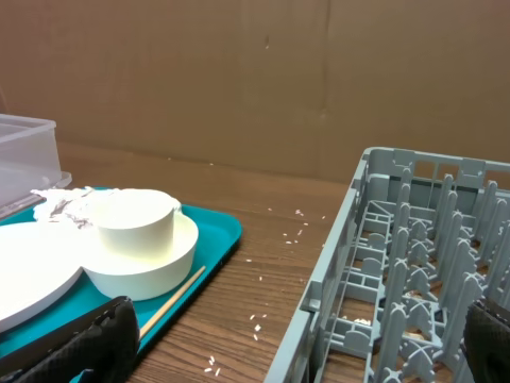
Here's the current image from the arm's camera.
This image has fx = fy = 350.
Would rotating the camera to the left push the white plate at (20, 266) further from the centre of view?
No.

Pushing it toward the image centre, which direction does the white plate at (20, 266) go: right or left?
Right.

